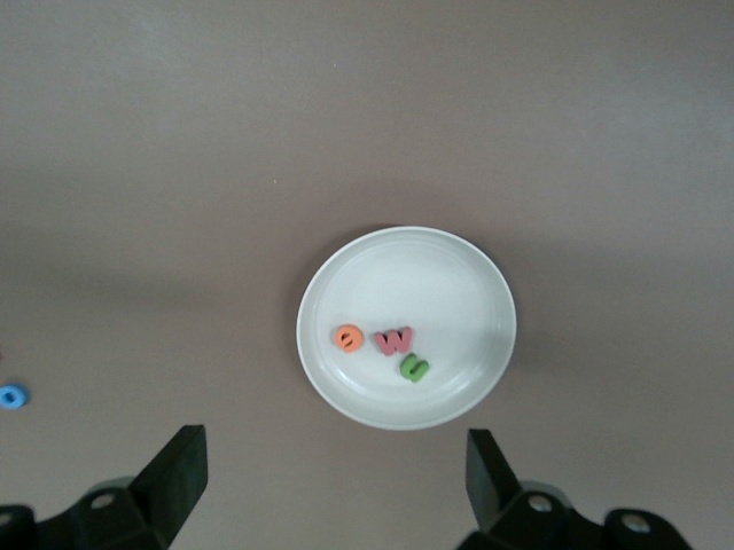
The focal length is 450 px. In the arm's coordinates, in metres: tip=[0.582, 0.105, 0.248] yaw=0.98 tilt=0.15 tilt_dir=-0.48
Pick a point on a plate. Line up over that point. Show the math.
Plate: pixel (424, 280)
Spot straight below the gripper: (350, 273)
Error right in the image ≈ 0.067 m
Error up in the image ≈ -0.009 m
Image right, in the arm's axes = (cos(yaw), sin(yaw)) = (cos(0.98), sin(0.98)) = (0.557, 0.830)
Image up, in the arm's axes = (-sin(yaw), cos(yaw)) = (-0.830, 0.557)
Move = error right * image right + error up * image up = 0.067 * (0.557, 0.830) + (-0.009) * (-0.830, 0.557) = (0.045, 0.051) m
Target = tip + move = (0.582, 0.105) + (0.045, 0.051) = (0.627, 0.156) m
Length of the move = sqrt(0.045^2 + 0.051^2) = 0.068 m
Lined up before moving (within 0.02 m)? 0.068 >= 0.02, so no
